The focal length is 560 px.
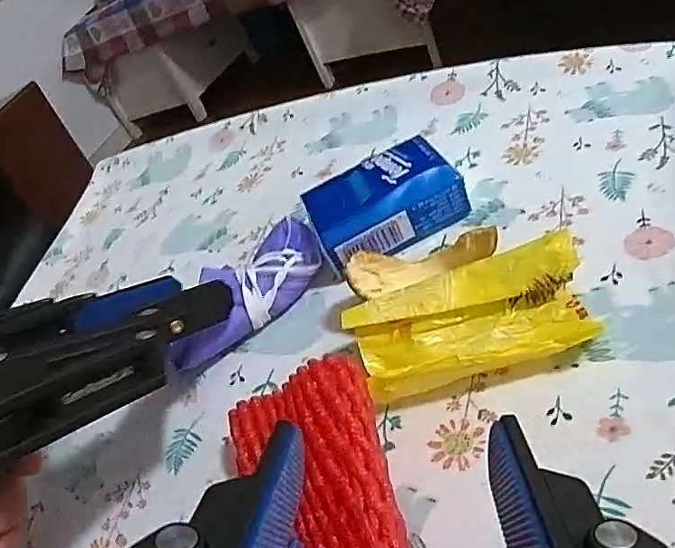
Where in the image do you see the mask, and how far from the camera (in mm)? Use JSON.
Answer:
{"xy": [260, 278], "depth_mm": 267}

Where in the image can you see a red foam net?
[323, 468]

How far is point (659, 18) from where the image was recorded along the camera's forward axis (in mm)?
994

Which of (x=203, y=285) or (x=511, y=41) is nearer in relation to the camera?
(x=203, y=285)

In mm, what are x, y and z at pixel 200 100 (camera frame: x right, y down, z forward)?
(-517, -644, 1969)

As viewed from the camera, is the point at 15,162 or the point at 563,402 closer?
the point at 563,402

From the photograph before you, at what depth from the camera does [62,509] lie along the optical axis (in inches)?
9.40

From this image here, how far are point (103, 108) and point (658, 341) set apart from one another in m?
2.12

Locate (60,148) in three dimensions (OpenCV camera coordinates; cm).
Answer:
(-55.8, -25.2, 100.0)

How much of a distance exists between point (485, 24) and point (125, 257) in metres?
1.13

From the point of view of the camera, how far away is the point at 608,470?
0.16m

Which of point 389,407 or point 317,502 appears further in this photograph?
point 389,407

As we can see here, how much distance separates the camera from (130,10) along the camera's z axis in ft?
5.04

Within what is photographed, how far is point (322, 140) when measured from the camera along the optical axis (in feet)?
1.23

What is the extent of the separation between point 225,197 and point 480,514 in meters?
0.28

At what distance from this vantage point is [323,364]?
18.7cm

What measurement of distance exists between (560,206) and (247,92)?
174.7 cm

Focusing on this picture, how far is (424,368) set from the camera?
7.72 inches

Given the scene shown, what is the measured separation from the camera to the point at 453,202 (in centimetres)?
25.8
